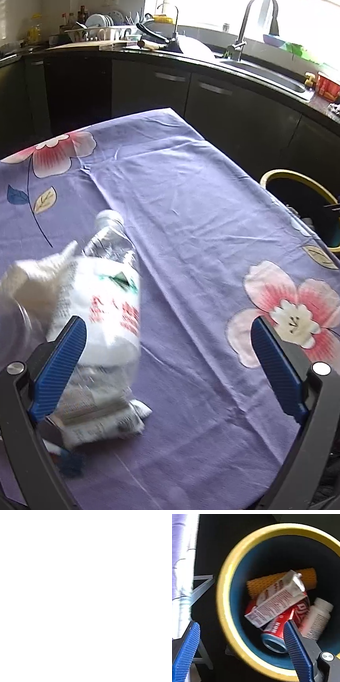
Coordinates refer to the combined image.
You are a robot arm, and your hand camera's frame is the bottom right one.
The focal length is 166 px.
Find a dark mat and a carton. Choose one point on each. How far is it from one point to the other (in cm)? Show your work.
Dark mat: at (235, 514), depth: about 106.3 cm
Carton: at (276, 600), depth: about 27.8 cm
Gap across the image: about 51.1 cm
Depth gap = 106.3 - 27.8 = 78.5 cm
Straight-line distance = sqrt(gap across the image^2 + depth gap^2) = sqrt(51.1^2 + 78.5^2) = 93.7 cm
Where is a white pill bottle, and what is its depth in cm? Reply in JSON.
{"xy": [318, 617], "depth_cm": 28.0}
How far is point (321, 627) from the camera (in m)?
0.28
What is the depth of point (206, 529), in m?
1.04
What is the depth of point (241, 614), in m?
0.31
